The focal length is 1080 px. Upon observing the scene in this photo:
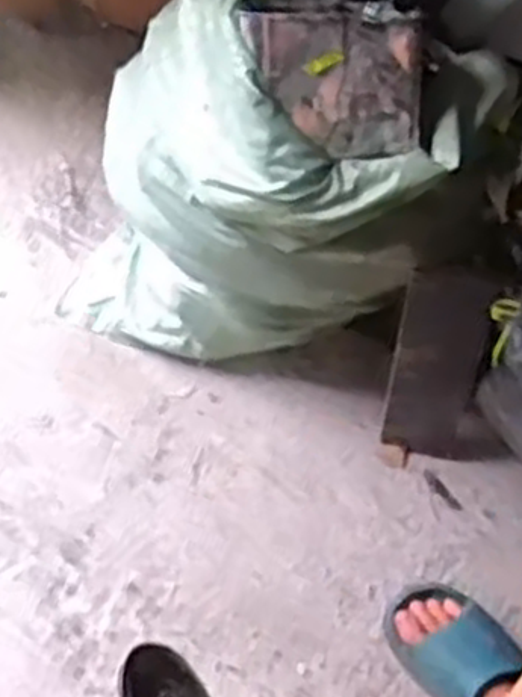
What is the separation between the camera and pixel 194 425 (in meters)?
1.503

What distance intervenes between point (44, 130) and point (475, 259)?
2.470 feet

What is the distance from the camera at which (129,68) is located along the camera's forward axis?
4.018 feet

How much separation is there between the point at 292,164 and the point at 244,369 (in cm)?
54.9

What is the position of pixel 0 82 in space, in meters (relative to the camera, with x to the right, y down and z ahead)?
(-0.404, -0.413, 1.615)

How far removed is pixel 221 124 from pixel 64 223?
54.7cm

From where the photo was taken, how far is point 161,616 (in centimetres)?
143.8

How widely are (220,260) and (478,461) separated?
1.642ft

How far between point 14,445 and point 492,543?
0.650 meters

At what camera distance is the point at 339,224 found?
41.66 inches

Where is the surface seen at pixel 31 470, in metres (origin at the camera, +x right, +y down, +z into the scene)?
(-0.314, 0.164, 1.477)

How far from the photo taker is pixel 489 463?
148.5 centimetres

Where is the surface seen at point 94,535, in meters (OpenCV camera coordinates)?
(-0.223, 0.246, 1.461)

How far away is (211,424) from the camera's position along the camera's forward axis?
4.935ft

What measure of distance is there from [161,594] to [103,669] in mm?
114

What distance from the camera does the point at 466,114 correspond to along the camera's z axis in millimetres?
1059

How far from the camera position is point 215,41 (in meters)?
1.017

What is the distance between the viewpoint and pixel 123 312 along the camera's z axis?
152.6 cm
